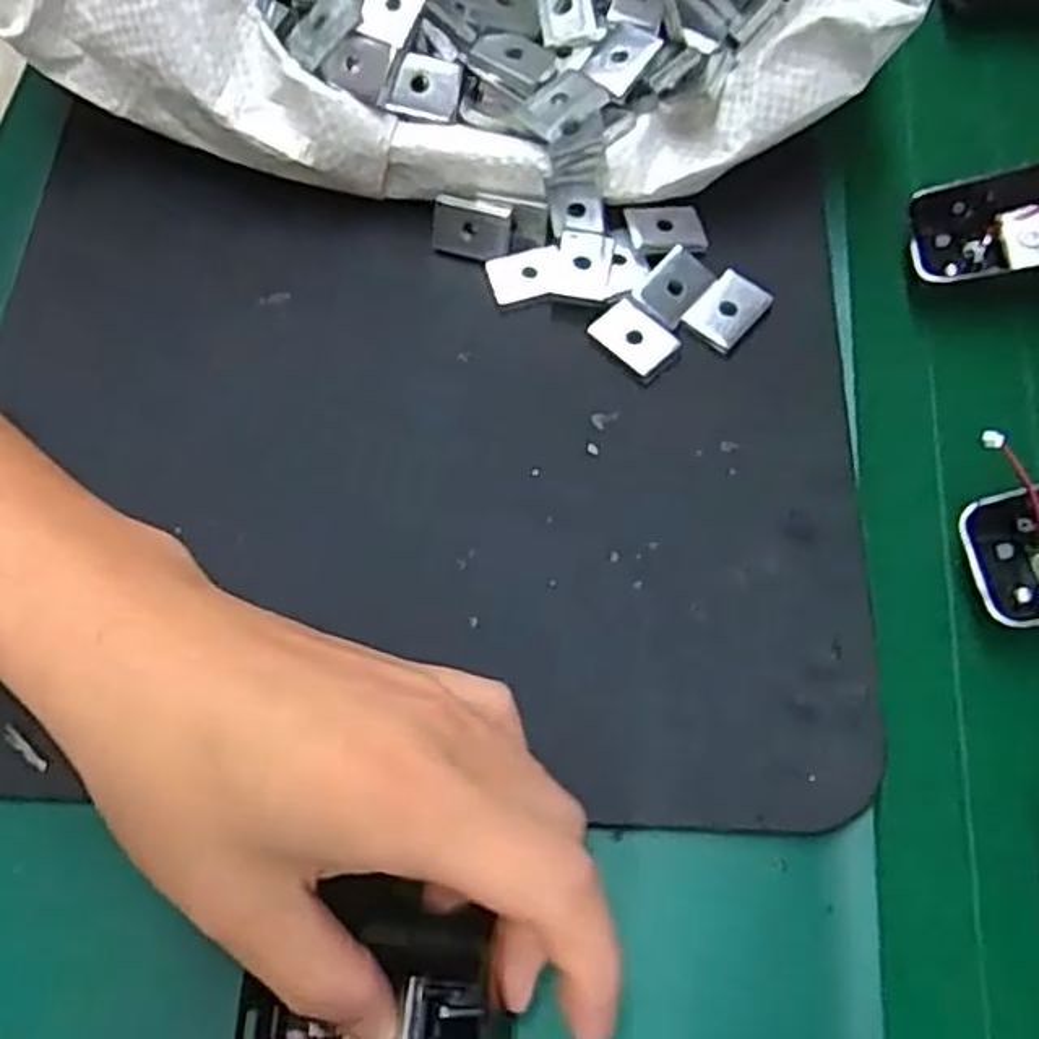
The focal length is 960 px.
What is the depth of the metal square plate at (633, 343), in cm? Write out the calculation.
Edges: (604, 311), (665, 363)
Real size ≈ 2.8 cm
Size in pixels = √((665 - 604)² + (363 - 311)²) = 80 px
Distance = focal length · real size / size in pixels = 960 · 2.8 / 80 = 33.6 cm
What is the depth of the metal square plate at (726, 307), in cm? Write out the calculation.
Edges: (753, 282), (701, 338)
Real size ≈ 2.7 cm
Size in pixels = √((753 - 701)² + (338 - 282)²) = 76 px
Distance = focal length · real size / size in pixels = 960 · 2.7 / 76 = 34.1 cm
